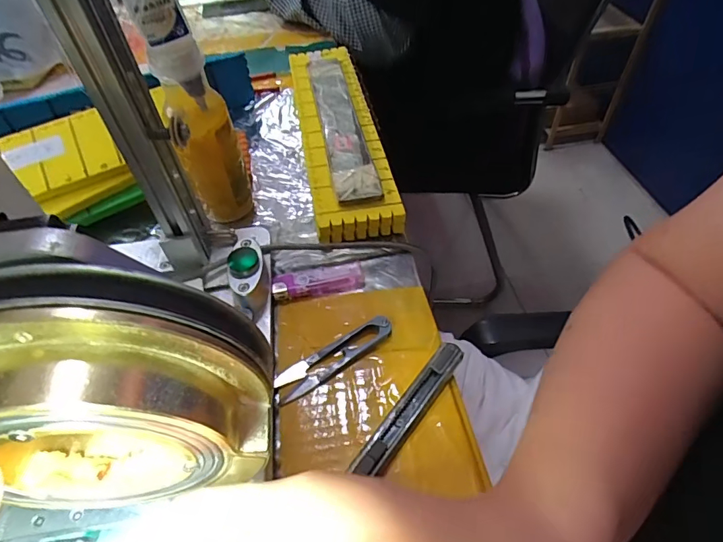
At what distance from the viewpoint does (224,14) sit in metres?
0.774

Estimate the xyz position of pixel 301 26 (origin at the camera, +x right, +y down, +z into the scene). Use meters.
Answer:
(-0.093, -0.382, 0.712)

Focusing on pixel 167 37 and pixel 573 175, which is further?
pixel 573 175

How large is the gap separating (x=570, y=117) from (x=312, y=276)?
150.9 centimetres

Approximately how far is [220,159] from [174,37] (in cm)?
9.9

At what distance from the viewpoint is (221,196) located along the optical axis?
0.424 meters

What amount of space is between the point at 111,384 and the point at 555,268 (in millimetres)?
1530

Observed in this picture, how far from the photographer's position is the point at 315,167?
18.29 inches

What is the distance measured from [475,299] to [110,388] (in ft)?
4.041

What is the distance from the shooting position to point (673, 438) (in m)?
0.220

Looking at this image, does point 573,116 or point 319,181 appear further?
point 573,116

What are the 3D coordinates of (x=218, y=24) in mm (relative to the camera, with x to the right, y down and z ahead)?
(-232, -399, 736)

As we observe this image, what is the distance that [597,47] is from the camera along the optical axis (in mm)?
1324

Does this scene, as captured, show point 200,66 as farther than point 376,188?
No

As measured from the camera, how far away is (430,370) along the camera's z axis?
12.66 inches

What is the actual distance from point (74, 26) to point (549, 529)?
0.307m

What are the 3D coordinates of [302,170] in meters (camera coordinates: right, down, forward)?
(-0.065, -0.111, 0.501)

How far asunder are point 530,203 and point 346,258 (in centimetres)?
124.1

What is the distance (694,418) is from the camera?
23.2 cm

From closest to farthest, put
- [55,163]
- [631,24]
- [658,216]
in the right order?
1. [55,163]
2. [631,24]
3. [658,216]

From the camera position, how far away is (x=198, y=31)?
28.96 inches

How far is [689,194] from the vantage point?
1516mm

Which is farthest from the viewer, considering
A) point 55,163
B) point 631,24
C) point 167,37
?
point 631,24
